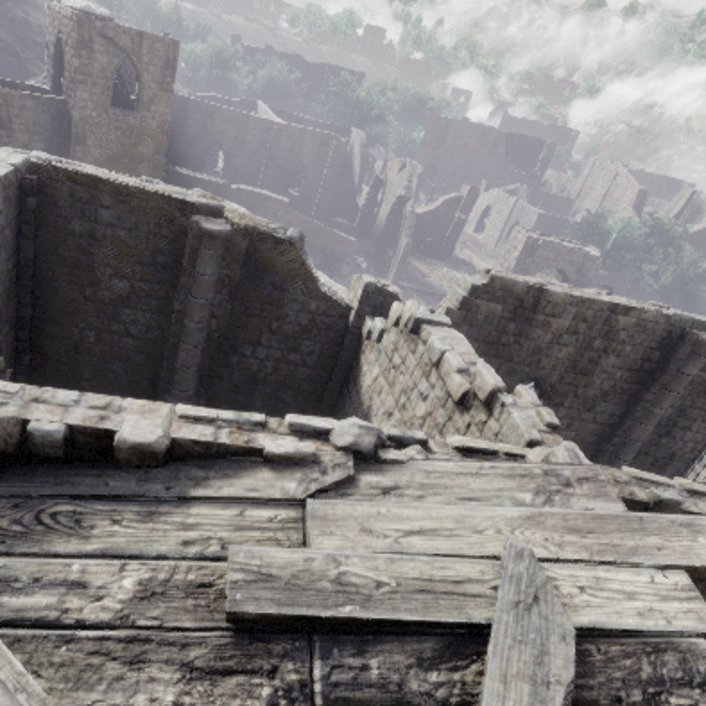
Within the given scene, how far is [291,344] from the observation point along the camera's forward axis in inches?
644

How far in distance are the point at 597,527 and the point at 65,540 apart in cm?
534

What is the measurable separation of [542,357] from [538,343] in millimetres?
554

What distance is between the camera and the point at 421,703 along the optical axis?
438 cm

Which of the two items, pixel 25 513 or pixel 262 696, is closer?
pixel 262 696

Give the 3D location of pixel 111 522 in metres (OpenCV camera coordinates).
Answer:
(-2.36, 1.66, 5.25)

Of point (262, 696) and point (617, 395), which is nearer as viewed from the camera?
point (262, 696)

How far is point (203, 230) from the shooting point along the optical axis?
13.8m

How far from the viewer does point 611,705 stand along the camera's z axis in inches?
183

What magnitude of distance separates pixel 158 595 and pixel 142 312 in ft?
37.6

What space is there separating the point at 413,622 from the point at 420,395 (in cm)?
714

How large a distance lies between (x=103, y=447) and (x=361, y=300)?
10.8 m

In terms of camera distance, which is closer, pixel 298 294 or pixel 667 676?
pixel 667 676

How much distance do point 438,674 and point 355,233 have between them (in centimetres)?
5163

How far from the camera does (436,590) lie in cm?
507

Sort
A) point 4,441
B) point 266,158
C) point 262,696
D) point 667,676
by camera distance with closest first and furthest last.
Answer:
point 262,696 → point 667,676 → point 4,441 → point 266,158

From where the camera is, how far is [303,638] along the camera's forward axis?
15.2ft

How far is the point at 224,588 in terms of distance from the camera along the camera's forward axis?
4.89 meters

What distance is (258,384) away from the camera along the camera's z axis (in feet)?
54.7

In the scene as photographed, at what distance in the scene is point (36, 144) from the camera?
1303 inches

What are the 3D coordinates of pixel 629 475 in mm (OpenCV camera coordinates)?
(3657, 1684, 8063)

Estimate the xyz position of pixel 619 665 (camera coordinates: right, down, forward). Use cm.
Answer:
(222, 266, 493)

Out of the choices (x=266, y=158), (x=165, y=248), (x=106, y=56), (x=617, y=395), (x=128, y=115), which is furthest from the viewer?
(x=266, y=158)
